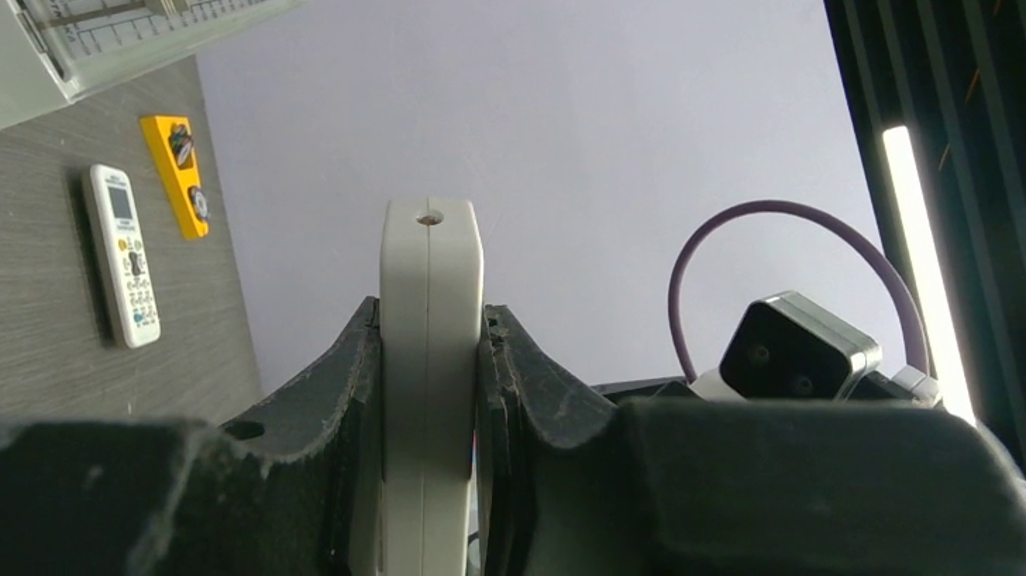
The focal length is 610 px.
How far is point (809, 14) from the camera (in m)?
0.906
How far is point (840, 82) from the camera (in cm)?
90.5
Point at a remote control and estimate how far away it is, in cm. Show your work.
Pixel: (109, 185)
Endpoints: (101, 165), (141, 345)
Span in the image = sqrt((141 - 101)^2 + (345 - 165)^2) = 184 px
Actual span: about 13.0 cm
Distance = focal length * actual span / span in the image = 610 * 13.0 / 184 = 43.1 cm
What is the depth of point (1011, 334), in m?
1.922
